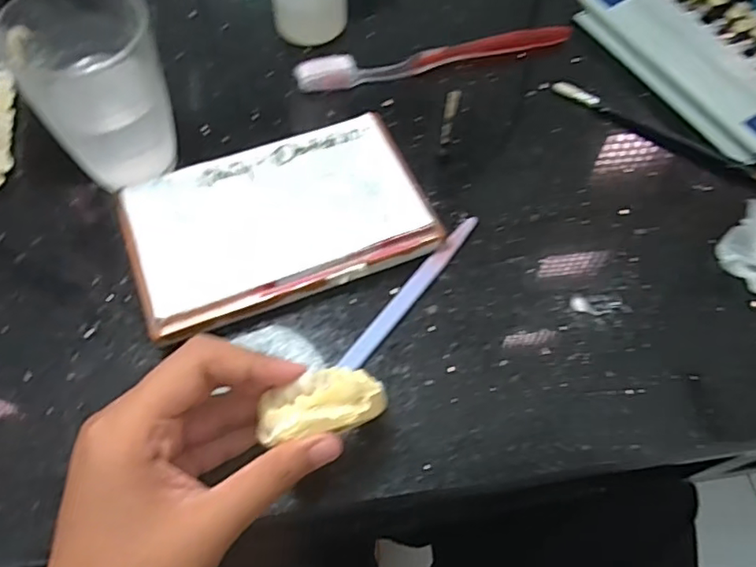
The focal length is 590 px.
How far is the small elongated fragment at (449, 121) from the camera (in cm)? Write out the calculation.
Edges: (456, 89), (440, 153)
Actual span ≈ 3.8 cm
Apparent span = √((456 - 440)² + (153 - 89)²) = 66 px
Distance = focal length · actual span / apparent span = 590 · 3.8 / 66 = 34.0 cm
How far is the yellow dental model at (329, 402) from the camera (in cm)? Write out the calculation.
Edges: (257, 415), (385, 388)
Actual span ≈ 5.3 cm
Apparent span = √((385 - 257)² + (415 - 388)²) = 131 px
Distance = focal length · actual span / apparent span = 590 · 5.3 / 131 = 23.9 cm
